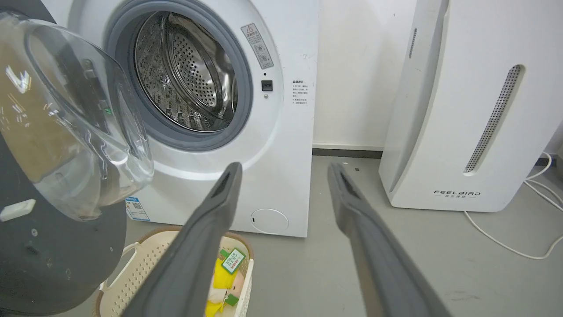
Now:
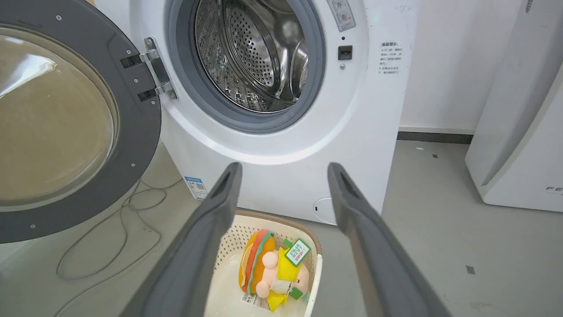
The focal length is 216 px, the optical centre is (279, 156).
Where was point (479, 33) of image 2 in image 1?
[382, 71]
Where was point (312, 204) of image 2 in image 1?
[250, 215]
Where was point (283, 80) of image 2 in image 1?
[226, 101]
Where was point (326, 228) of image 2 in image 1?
[261, 237]
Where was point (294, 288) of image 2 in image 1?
[229, 295]
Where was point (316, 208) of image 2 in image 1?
[253, 219]
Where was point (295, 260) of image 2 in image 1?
[231, 268]
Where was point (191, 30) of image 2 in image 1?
[131, 53]
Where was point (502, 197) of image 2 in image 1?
[404, 201]
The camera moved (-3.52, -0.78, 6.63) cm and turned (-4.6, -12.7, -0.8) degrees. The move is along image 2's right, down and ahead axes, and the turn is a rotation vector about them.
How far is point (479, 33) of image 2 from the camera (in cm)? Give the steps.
Match in image 1: (382, 71)
Lens distortion: too large to triangulate
Depth: about 61.7 cm
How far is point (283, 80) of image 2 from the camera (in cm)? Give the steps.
Match in image 1: (226, 101)
Lens distortion: small
With the camera's turn undone = (226, 101) rotated by (4.6, 12.7, 0.8) degrees = (275, 84)
Parallax in x = 275 - 283 = -8 px, too small to triangulate
Depth: about 80.1 cm
